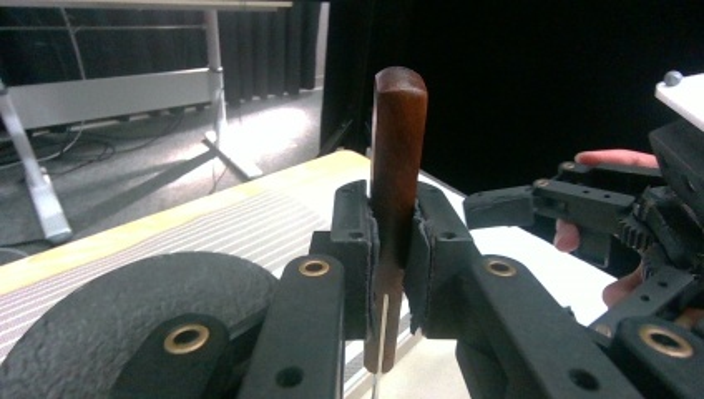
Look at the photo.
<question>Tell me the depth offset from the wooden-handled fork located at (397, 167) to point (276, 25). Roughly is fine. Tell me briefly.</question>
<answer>2.1 metres behind.</answer>
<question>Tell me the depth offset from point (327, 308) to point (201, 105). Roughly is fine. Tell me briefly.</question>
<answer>2.1 metres behind.</answer>
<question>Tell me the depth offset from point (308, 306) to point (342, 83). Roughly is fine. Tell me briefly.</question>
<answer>1.4 metres behind.</answer>
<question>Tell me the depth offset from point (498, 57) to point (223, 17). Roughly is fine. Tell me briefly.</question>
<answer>1.0 metres behind.</answer>
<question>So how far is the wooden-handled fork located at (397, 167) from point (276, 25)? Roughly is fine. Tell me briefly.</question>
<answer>About 2.4 metres apart.</answer>
